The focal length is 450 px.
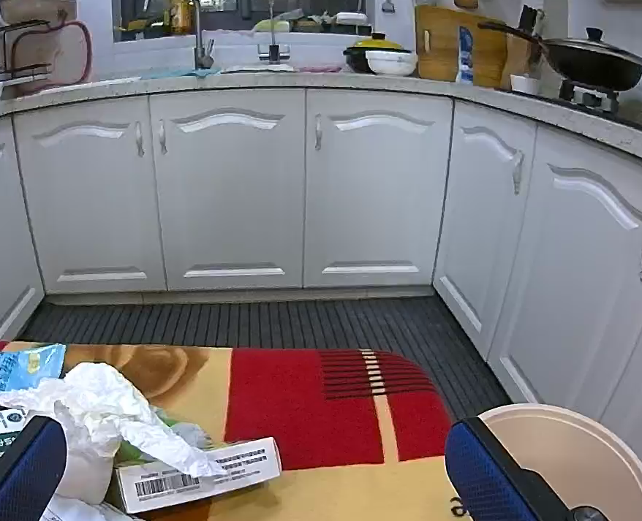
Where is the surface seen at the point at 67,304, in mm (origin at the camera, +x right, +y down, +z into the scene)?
(-880, 145, 1396)

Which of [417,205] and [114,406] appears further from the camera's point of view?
[417,205]

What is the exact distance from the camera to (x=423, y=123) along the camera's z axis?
1335mm

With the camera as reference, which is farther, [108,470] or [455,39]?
[455,39]

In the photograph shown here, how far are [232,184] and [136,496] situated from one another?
1187mm

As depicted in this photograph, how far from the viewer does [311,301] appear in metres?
1.537

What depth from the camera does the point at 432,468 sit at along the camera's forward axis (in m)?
0.307

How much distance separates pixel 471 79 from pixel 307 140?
1.966 ft

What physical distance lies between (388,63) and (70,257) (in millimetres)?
1224

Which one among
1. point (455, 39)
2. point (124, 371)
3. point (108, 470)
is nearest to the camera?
point (108, 470)

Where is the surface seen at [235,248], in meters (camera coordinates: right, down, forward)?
(-0.273, -0.038, 1.423)

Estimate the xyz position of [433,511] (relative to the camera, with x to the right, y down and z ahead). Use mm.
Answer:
(85, 170, 272)

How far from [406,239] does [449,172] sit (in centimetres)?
26.6

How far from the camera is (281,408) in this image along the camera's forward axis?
0.364 metres

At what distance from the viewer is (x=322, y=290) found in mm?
1535

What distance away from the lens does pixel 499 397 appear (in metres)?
1.098

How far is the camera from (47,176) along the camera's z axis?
3.961 feet

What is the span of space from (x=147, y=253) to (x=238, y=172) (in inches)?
15.82

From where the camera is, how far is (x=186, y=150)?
125.9cm

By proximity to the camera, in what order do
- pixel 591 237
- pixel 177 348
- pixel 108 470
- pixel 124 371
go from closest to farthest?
pixel 108 470, pixel 124 371, pixel 177 348, pixel 591 237

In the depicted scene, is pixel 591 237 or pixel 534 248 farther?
pixel 534 248

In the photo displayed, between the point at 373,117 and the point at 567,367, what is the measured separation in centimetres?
87.3

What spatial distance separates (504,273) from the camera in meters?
1.103
